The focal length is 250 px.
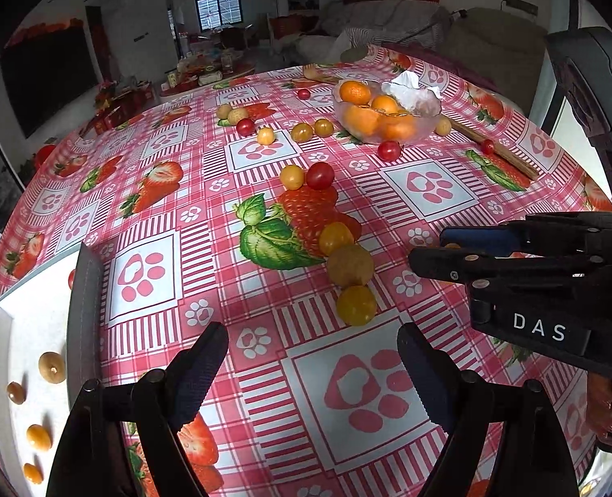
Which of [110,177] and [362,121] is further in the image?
[110,177]

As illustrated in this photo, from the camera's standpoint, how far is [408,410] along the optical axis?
9.9 centimetres

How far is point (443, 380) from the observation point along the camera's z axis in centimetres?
6.3

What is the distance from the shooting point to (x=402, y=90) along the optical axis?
26.0 cm

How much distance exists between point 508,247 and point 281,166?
19.7cm

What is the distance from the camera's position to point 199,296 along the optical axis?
5.85 inches

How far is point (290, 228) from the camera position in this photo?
0.177 meters

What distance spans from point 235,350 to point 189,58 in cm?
217.1

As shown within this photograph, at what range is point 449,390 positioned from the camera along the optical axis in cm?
5.8

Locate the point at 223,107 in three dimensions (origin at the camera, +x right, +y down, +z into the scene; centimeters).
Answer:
(-11.9, -20.2, 30.4)

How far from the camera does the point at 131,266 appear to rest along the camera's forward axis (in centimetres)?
16.6

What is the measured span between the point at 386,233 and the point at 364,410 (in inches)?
4.57

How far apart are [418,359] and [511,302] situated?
0.040 metres

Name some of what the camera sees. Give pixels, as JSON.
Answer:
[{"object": "white tray", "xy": [22, 345]}]

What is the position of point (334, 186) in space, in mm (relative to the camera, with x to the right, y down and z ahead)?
(23, -52, 203)

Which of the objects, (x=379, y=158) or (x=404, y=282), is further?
(x=379, y=158)

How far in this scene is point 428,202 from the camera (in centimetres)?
18.7

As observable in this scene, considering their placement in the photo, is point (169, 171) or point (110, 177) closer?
point (169, 171)
